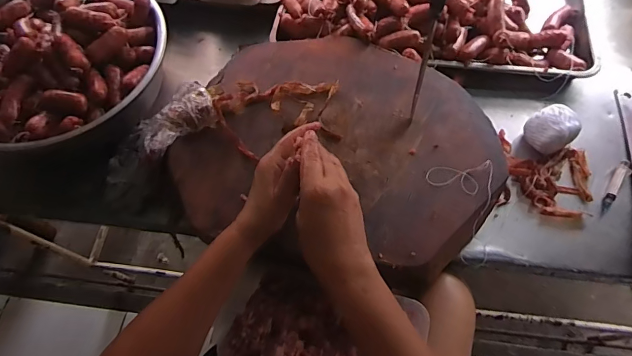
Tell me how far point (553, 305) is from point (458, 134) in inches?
37.64

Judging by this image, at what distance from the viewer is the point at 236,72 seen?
0.620m

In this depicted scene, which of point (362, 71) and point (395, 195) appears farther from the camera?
point (362, 71)

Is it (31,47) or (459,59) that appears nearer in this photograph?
(31,47)

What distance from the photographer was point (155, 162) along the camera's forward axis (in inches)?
21.84

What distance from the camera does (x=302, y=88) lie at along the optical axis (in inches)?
23.00

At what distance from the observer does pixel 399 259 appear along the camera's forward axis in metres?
0.482

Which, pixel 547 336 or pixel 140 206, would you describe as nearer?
pixel 140 206

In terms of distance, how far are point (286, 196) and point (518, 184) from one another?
40.0cm

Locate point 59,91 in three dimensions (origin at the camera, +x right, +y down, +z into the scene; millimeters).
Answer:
(-383, -128, 578)

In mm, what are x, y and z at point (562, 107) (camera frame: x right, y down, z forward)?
(383, -110, 602)

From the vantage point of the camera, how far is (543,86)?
665 millimetres

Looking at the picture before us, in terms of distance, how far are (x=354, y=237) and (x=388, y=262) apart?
0.121 metres

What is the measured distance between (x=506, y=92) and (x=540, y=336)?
34.19 inches

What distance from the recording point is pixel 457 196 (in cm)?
51.8

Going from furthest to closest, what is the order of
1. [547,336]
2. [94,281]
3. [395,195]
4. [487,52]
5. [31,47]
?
[94,281] → [547,336] → [487,52] → [31,47] → [395,195]

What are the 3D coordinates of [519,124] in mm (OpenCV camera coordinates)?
(347, -91, 662)

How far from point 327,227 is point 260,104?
0.929 ft

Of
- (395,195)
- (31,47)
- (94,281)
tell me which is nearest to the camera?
(395,195)

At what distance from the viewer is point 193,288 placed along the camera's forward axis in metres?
0.438

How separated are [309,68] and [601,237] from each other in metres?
0.511

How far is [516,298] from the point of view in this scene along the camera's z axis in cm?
124.4

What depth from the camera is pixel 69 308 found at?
1.243m
